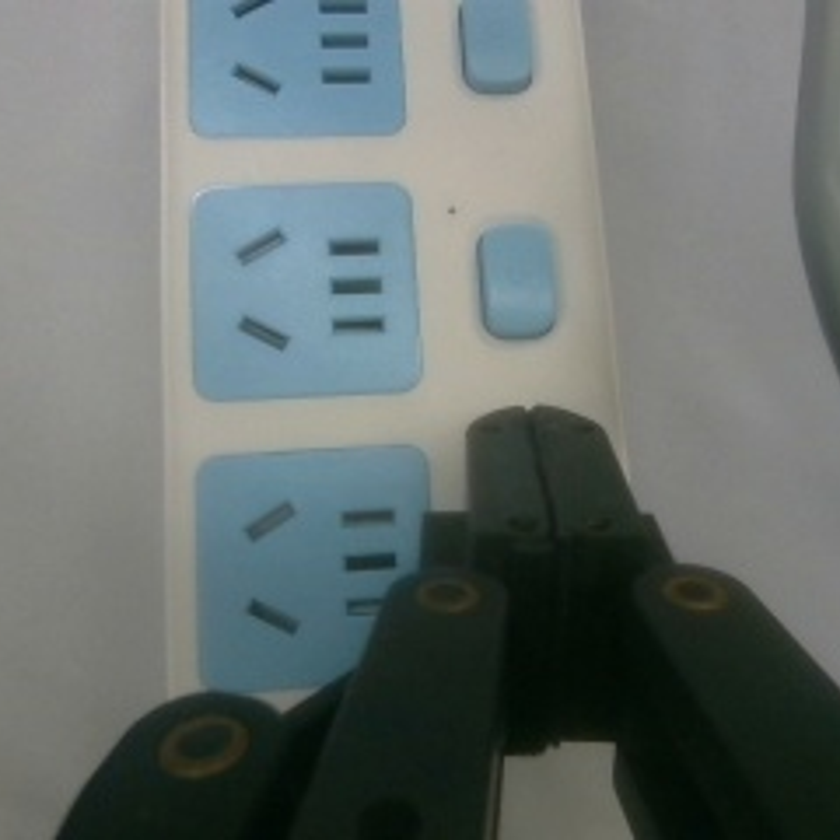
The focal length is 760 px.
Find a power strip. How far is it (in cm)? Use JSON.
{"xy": [386, 295], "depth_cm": 11.8}
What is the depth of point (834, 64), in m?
0.088
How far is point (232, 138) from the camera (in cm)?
12.0
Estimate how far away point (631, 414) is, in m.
0.150
